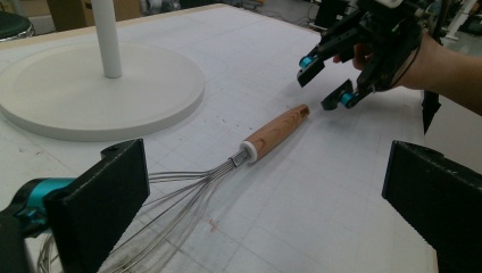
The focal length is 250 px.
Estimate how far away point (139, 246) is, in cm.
15.2
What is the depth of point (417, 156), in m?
0.08
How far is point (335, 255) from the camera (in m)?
0.17
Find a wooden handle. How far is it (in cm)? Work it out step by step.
Position in the image: (273, 133)
Opposite edges: (269, 122), (283, 140)
Size in pixels = sqrt((283 - 269)^2 + (140 - 122)^2) = 23 px
Real size: about 2.3 cm
Depth = focal length * real size / size in pixels = 250 * 2.3 / 23 = 25.0 cm
